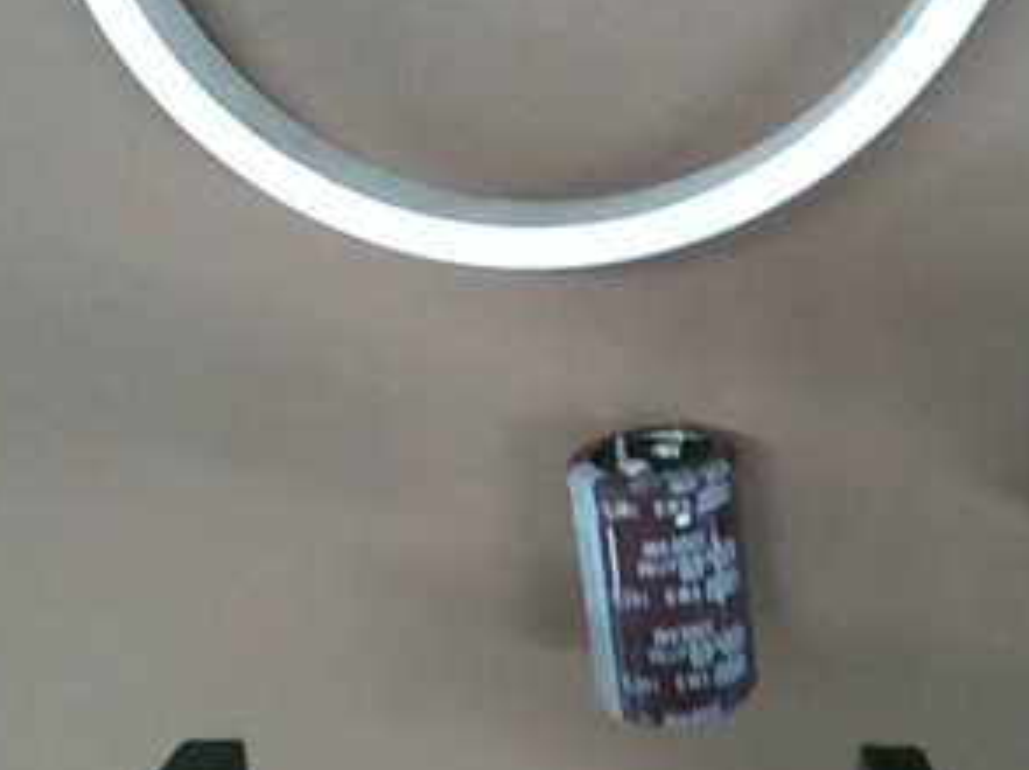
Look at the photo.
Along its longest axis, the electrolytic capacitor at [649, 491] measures 5.1 centimetres.
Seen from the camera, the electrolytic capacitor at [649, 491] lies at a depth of 22.9 centimetres.
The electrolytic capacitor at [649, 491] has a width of 2.8 centimetres.
